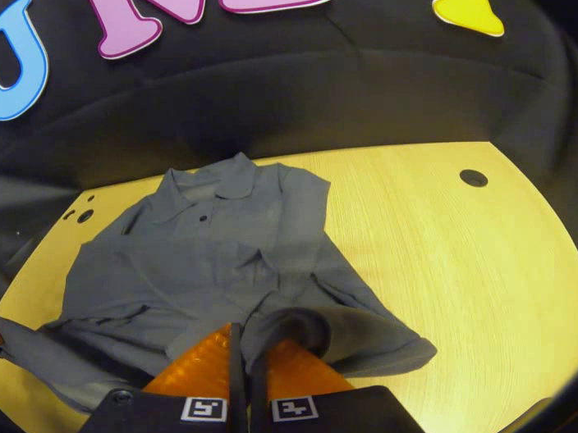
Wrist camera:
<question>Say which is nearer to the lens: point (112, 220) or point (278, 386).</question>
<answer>Point (278, 386)</answer>
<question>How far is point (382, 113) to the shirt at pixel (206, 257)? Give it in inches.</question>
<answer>~15.9 inches</answer>
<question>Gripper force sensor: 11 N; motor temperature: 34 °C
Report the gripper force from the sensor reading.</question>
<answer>11 N</answer>
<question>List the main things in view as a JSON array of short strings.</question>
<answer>["grey collared shirt", "light wooden table", "black backdrop", "colourful cut-out letters", "gripper with orange fingers", "black-and-white square markers"]</answer>
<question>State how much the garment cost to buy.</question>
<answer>Can't tell from the photo.</answer>
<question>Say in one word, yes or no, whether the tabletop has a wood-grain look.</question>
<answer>Yes</answer>
